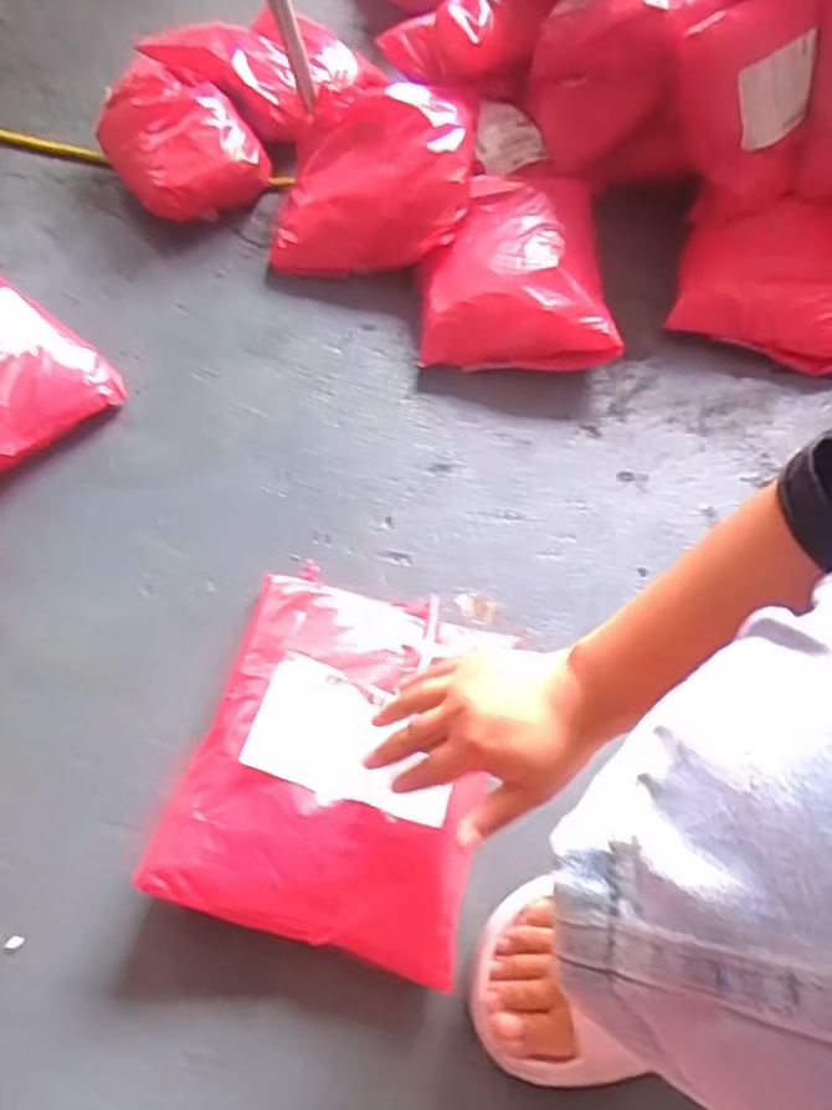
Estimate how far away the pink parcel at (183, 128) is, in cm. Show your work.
Endpoints: (125, 70), (256, 200)
Real size ≈ 18.9 cm
Size in the image = sqrt((256 - 125)^2 + (200 - 70)^2) = 185 px
Focal length ≈ 820 px
Depth = focal length * real size / size in the image = 820 * 18.9 / 185 = 83.8 cm
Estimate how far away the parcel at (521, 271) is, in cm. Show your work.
Endpoints: (419, 342), (624, 343)
Real size ≈ 19.5 cm
Size in the image = sqrt((624 - 419)^2 + (343 - 342)^2) = 205 px
Depth = focal length * real size / size in the image = 820 * 19.5 / 205 = 78.0 cm
